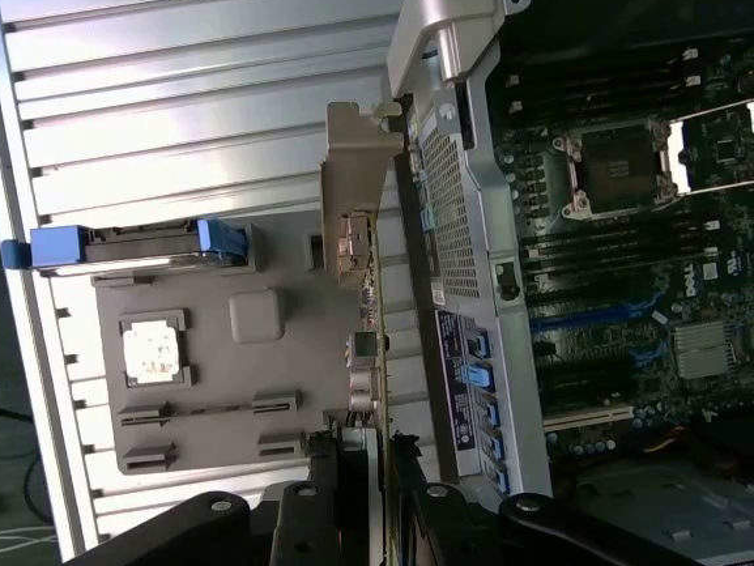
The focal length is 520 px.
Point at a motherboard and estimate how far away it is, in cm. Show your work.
Pixel: (625, 149)
Edge pixels: (619, 52), (655, 440)
Span in pixels = √((655 − 619)² + (440 − 52)²) = 390 px
Physical span ≈ 31.4 cm
Depth = focal length × physical span ÷ span in pixels = 520 × 31.4 ÷ 390 = 41.9 cm
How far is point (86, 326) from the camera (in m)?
0.438
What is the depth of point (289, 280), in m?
0.433
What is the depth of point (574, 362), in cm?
42.6
